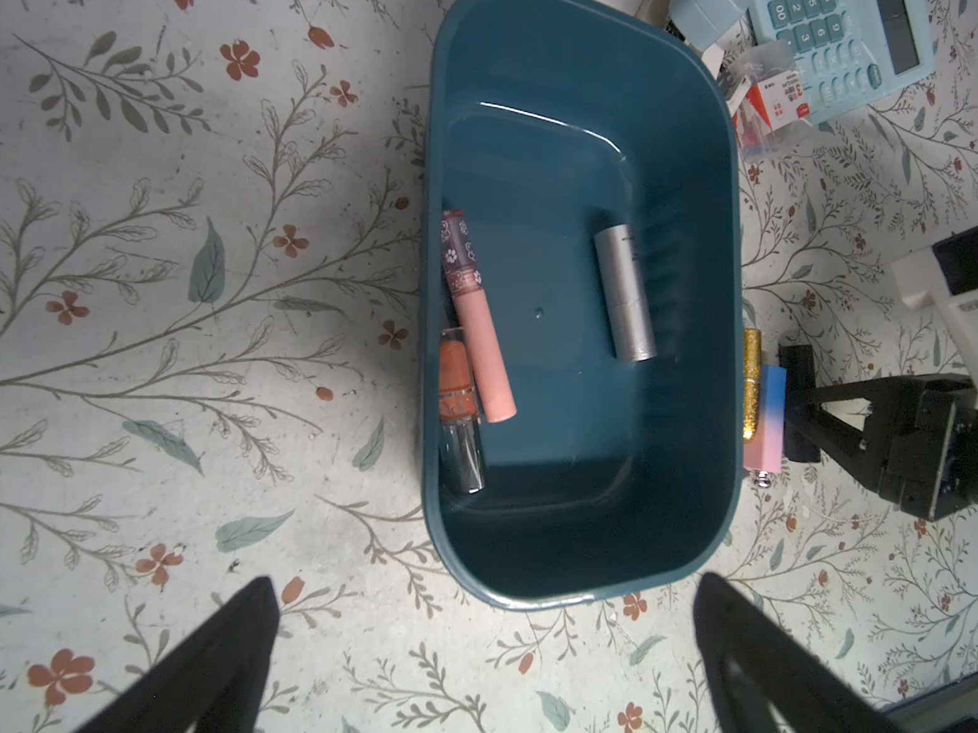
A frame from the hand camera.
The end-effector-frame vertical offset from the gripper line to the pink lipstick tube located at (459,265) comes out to three centimetres up.
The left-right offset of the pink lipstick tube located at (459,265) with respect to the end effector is one centimetre to the left.
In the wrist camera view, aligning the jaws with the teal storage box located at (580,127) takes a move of six centimetres to the right and nine centimetres up.
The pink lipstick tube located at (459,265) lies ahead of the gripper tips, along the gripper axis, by fourteen centimetres.
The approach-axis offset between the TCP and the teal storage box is twenty-two centimetres.
